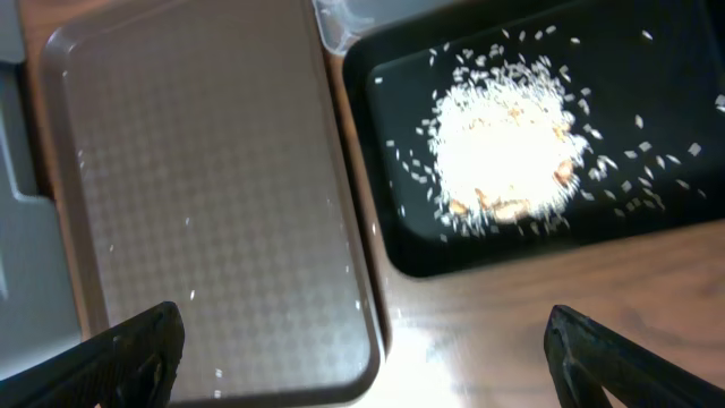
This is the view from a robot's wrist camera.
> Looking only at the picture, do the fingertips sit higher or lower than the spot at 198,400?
higher
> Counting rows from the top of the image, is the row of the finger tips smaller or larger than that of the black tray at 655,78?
larger
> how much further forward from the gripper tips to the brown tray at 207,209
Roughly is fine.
about 24 cm
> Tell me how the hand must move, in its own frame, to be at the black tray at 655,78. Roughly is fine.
21 cm to the right, 4 cm up and 21 cm forward
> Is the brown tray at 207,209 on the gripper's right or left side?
left
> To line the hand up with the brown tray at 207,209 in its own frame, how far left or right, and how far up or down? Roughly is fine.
15 cm to the left and 8 cm down
